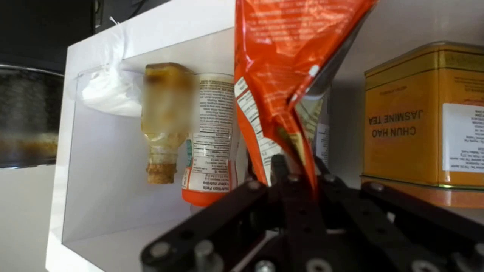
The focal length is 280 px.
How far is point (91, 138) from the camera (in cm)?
34.0
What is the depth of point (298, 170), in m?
0.14
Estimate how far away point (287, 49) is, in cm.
12.8
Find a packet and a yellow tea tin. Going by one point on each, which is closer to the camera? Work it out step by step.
Packet: pixel (280, 68), depth ≈ 13.0 cm
Yellow tea tin: pixel (401, 143), depth ≈ 21.0 cm
Compare the depths: 13.0 < 21.0
Answer: packet
